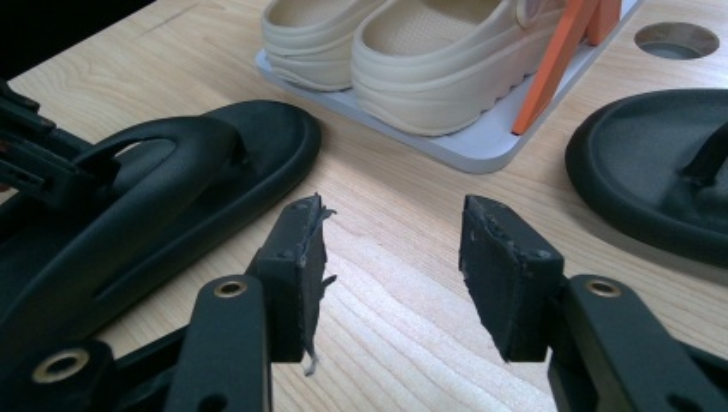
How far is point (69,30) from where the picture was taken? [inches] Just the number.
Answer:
18.1
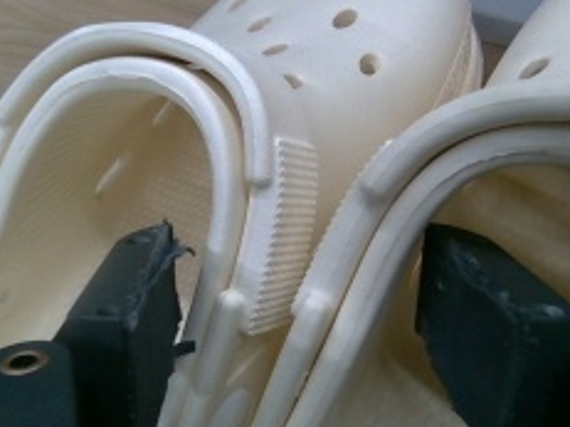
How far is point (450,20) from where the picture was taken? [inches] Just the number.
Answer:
6.2
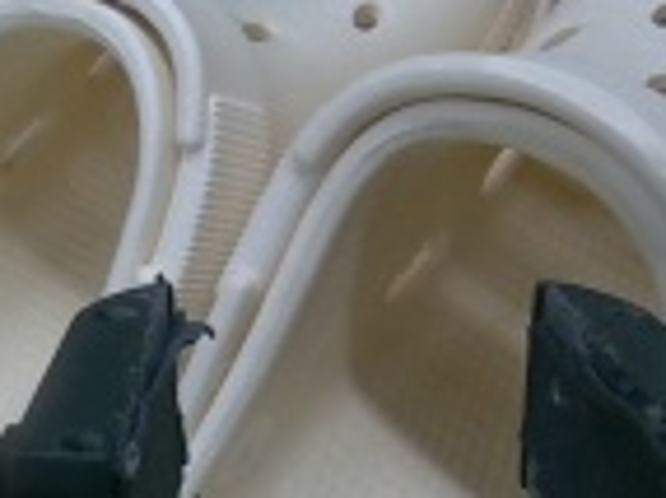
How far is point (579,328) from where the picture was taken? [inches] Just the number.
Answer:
3.7
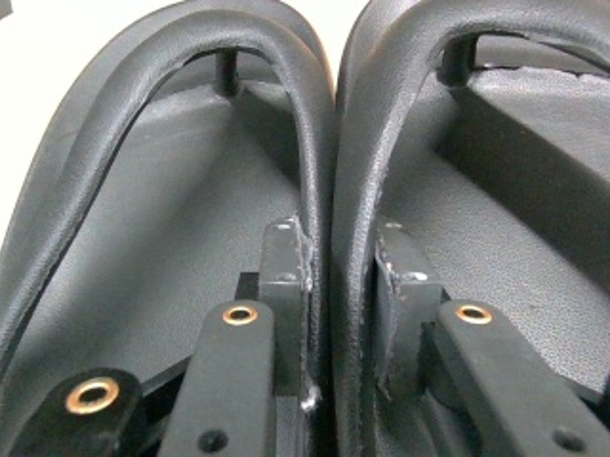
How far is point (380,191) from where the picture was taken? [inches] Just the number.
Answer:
3.5
